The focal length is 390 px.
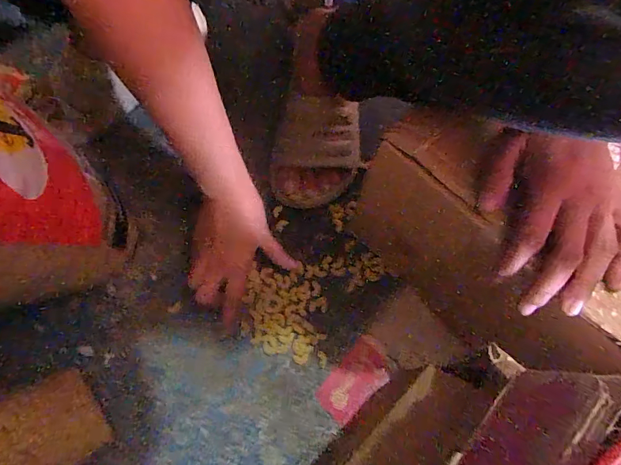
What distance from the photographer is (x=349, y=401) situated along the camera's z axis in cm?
40.2

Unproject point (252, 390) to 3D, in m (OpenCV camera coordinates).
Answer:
(-0.061, 0.165, 0.408)

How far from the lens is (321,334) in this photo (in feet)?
1.406

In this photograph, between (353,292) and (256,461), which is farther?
(353,292)

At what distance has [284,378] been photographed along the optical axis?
412 millimetres

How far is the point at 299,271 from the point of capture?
448 mm

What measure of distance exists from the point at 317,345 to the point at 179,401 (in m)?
0.154

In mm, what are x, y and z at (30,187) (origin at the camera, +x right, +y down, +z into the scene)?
(-198, -32, 276)

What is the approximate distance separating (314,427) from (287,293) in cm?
13.9

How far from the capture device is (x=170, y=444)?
1.279 ft

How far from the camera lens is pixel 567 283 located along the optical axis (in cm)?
24.6

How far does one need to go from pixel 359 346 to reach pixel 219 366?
0.150 m

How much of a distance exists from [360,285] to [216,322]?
164 millimetres

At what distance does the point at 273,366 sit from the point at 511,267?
0.265m

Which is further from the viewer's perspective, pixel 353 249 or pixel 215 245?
pixel 353 249

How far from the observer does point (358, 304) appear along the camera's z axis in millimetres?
437

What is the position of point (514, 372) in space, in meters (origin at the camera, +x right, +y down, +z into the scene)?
(0.127, 0.087, 0.244)

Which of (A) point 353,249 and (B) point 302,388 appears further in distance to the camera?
(A) point 353,249

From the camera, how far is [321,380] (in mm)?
412

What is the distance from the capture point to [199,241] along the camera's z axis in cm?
39.0

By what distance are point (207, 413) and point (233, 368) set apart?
0.161 feet
